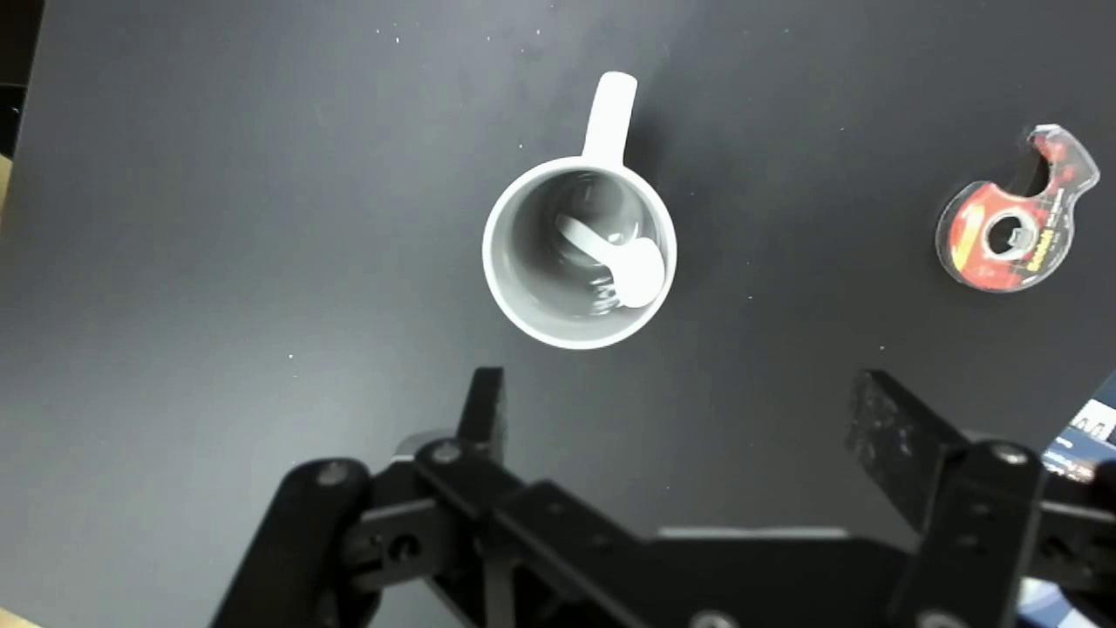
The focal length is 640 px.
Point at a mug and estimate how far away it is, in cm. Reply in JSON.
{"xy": [547, 282], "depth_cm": 35.3}
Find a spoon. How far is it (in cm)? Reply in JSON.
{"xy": [633, 260], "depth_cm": 29.1}
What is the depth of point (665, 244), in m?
0.280
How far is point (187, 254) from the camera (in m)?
0.439
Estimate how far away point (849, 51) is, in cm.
36.1
